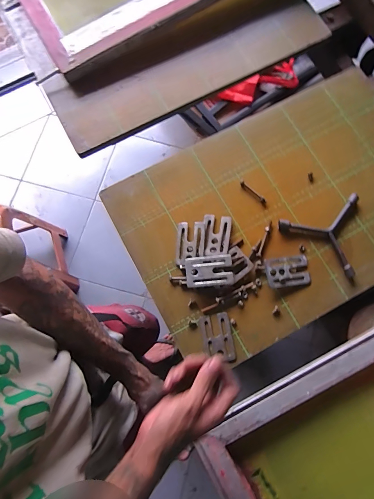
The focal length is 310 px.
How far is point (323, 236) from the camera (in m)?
0.57
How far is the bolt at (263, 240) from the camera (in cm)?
57.0
